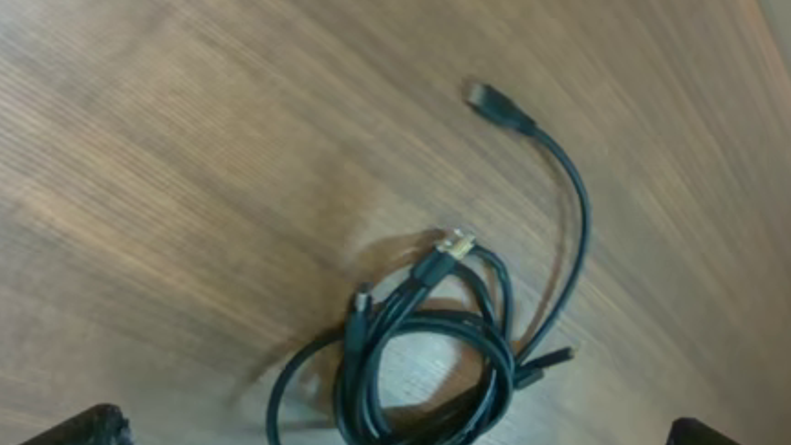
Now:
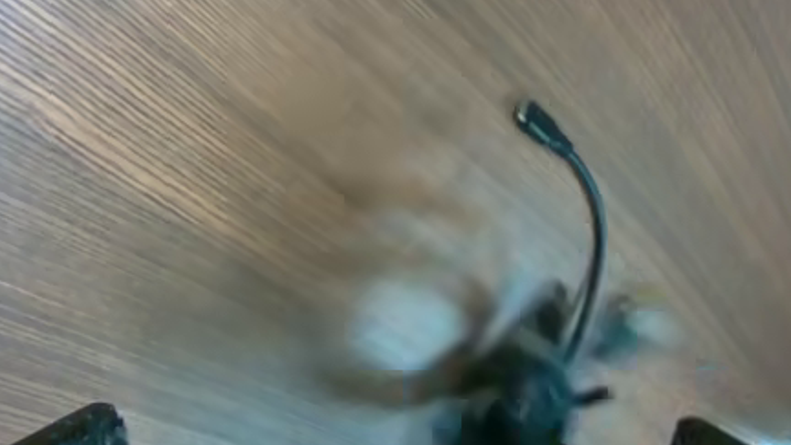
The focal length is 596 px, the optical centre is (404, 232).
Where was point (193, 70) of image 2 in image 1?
[172, 158]
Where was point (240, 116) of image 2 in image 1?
[218, 196]
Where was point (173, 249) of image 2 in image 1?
[157, 326]
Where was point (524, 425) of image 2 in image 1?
moved
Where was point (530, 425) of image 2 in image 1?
moved
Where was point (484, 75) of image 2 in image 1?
[444, 142]
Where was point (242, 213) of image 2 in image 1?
[223, 286]
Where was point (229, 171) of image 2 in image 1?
[209, 248]
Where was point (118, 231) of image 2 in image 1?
[104, 313]
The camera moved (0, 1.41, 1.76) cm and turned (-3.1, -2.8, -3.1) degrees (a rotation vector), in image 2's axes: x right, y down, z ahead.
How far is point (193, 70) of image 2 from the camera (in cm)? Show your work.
Same point in image 1: (172, 158)
Lens distortion: small
With the camera's turn undone = (172, 158) rotated by (3.1, 2.8, 3.1) degrees = (208, 115)
Shift in y = 115 - 70 = 45 px
Pixels from centre = 115 - 232 = -117 px
Depth = (focal length * move down - pixels from centre * move ahead) / shift = (596 * 1.41 - (-117) * 1.76) / 45 = (840.36 - (-205.92)) / 45 = 1046.28 / 45 = 23.3 cm
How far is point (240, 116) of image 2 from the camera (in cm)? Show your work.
Same point in image 1: (218, 196)
Lens distortion: small
With the camera's turn undone = (218, 196) rotated by (3.1, 2.8, 3.1) degrees = (252, 155)
Shift in y = 155 - 116 = 39 px
Pixels from centre = 155 - 232 = -77 px
Depth = (focal length * move down - pixels from centre * move ahead) / shift = (596 * 1.41 - (-77) * 1.76) / 39 = (840.36 - (-135.52)) / 39 = 975.88 / 39 = 25.0 cm
